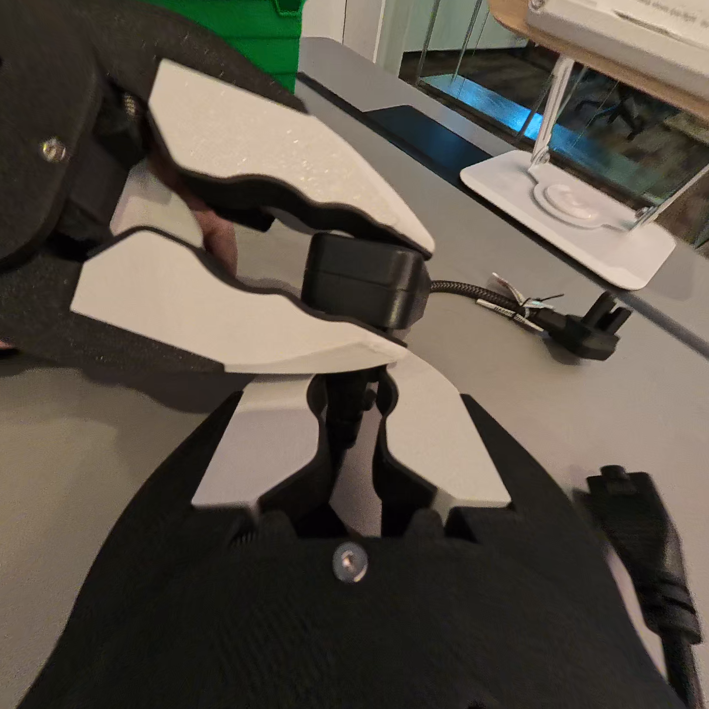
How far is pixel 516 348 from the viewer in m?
0.222

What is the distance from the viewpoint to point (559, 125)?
2.704m

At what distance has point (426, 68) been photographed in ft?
10.046

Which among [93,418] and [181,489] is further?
[93,418]

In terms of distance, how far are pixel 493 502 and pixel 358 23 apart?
12.157ft

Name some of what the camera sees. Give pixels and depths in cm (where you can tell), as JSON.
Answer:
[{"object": "black power cord", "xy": [343, 414]}, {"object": "grey table", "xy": [115, 441], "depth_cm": 14.8}, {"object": "braided cable", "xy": [472, 293]}, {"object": "black plug", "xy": [587, 334], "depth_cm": 20.1}]

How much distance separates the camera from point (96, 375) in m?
0.163

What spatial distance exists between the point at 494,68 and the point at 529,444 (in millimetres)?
5151

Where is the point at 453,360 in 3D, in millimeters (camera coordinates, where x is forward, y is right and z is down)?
(207, 69, 4)

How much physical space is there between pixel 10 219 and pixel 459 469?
121mm

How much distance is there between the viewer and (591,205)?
34.8cm

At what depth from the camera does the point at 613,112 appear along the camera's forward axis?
300.6 cm

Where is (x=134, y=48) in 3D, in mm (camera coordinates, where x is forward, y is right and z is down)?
(79, -58, -81)

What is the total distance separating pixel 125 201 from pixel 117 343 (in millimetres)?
49

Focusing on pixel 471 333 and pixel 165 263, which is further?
pixel 471 333

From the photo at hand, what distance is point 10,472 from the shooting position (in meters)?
0.134

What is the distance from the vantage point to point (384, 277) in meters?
0.091

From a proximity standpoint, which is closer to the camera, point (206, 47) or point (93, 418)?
point (206, 47)
